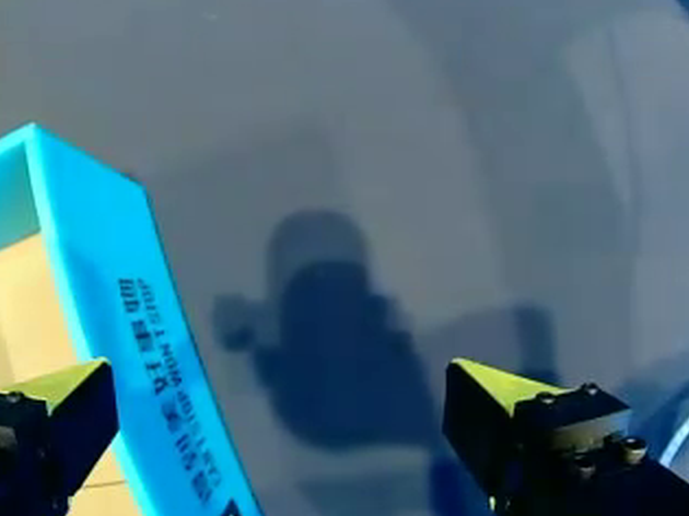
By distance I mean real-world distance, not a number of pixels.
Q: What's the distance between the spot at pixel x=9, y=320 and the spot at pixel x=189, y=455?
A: ~8.1 inches.
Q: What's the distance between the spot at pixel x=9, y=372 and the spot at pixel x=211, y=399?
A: ~7.1 inches.
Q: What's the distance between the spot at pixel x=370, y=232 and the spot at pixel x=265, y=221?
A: ~2.9 inches.
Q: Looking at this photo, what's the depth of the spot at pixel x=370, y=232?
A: ~12.8 inches.
